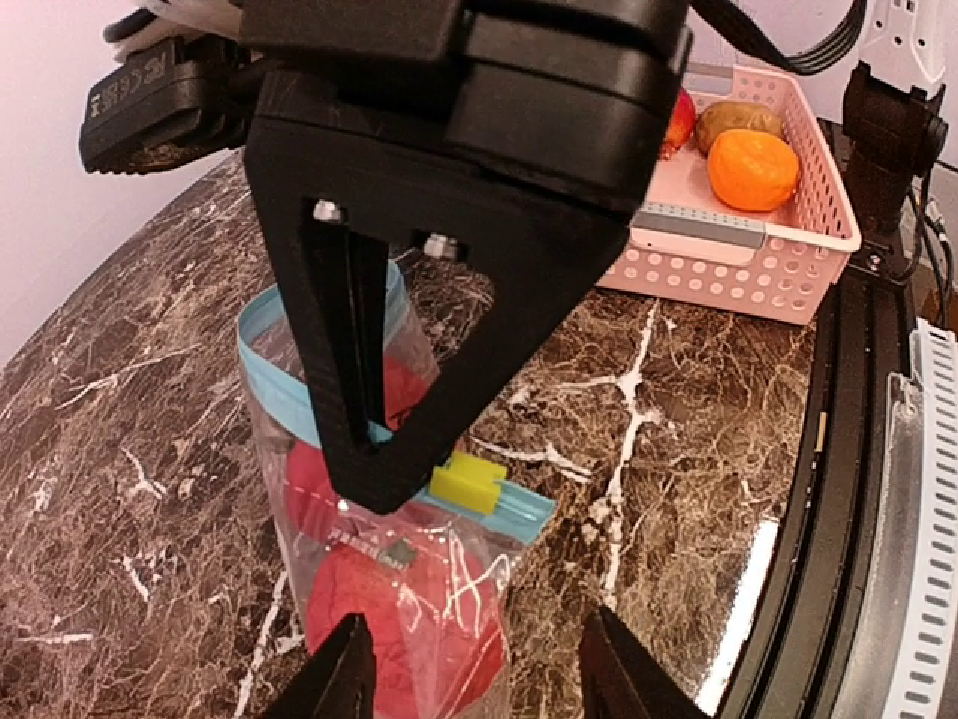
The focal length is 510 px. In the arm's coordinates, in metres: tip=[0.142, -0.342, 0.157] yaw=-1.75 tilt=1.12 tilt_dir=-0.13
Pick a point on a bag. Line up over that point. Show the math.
Bag: pixel (427, 568)
Spot straight below the gripper: (515, 683)
Gap right in the image ~ -0.014 m
Gap up in the image ~ 0.019 m
Image right, in the arm's axes = (cos(yaw), sin(yaw)) = (cos(-1.75), sin(-1.75)) = (-0.178, -0.984)
Image up, in the arm's axes = (-sin(yaw), cos(yaw)) = (0.984, -0.178)
Move = gap right * image right + gap up * image up = -0.014 * (-0.178, -0.984) + 0.019 * (0.984, -0.178) = (0.021, 0.010) m
New position = tip + move = (0.142, -0.342) + (0.021, 0.010) = (0.163, -0.332) m
Distance to move = sqrt(0.021**2 + 0.010**2) = 0.023 m
Lined up to begin with (within 0.02 m)? 0.023 >= 0.02, so no
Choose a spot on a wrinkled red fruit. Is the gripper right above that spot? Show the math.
Wrinkled red fruit: pixel (407, 602)
Spot straight below the gripper: (515, 683)
Gap right in the image ~ -0.018 m
Gap up in the image ~ 0.011 m
Image right, in the arm's axes = (cos(yaw), sin(yaw)) = (cos(-1.75), sin(-1.75)) = (-0.178, -0.984)
Image up, in the arm's axes = (-sin(yaw), cos(yaw)) = (0.984, -0.178)
Move = gap right * image right + gap up * image up = -0.018 * (-0.178, -0.984) + 0.011 * (0.984, -0.178) = (0.014, 0.016) m
New position = tip + move = (0.142, -0.342) + (0.014, 0.016) = (0.156, -0.326) m
Distance to move = sqrt(0.014**2 + 0.016**2) = 0.021 m
Lined up (within 0.02 m)? 0.021 >= 0.02, so no
